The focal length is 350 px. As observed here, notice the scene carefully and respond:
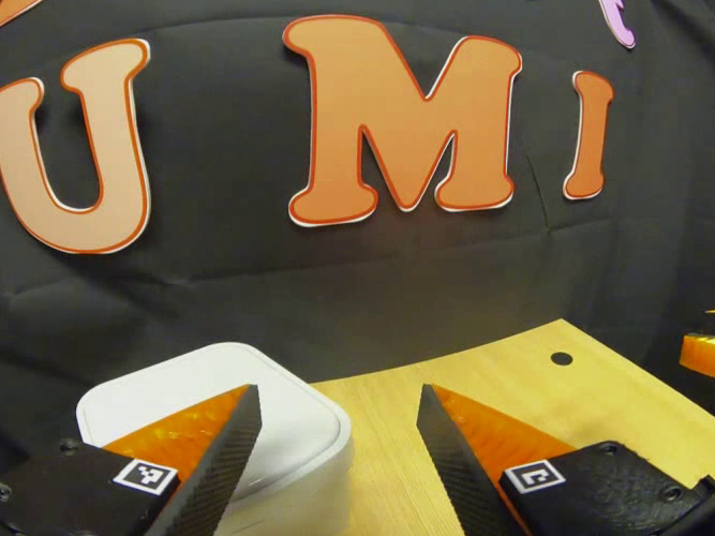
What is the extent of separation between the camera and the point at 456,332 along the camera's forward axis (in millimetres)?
693

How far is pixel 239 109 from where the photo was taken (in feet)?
1.10

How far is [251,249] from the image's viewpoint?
43.7 centimetres

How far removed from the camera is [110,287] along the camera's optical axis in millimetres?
403

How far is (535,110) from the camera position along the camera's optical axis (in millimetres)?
456

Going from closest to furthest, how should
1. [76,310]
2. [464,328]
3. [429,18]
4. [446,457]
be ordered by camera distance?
[446,457], [429,18], [76,310], [464,328]

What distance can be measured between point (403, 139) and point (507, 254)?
334mm

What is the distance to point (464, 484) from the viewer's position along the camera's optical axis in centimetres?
8.4

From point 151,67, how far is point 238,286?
351 mm

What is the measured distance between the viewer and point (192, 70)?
0.29 m

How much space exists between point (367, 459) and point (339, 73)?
644 millimetres

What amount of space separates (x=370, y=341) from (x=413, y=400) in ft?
0.55

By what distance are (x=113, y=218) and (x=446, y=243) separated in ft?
1.60

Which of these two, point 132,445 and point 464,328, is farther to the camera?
point 464,328

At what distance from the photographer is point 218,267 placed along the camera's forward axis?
1.430 ft

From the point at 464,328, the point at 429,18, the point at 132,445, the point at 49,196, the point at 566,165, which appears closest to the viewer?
the point at 132,445

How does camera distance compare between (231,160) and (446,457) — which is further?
(231,160)

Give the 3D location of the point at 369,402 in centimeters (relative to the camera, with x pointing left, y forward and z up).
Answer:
(-2.6, 62.6, -29.8)

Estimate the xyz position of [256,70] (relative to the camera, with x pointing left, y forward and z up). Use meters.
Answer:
(0.111, 0.317, 0.254)

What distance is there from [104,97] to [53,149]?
0.11 meters

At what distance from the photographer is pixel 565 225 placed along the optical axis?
0.62 m

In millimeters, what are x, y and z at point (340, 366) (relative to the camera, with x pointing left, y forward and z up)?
(31, 632, -213)

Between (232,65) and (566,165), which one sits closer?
(232,65)
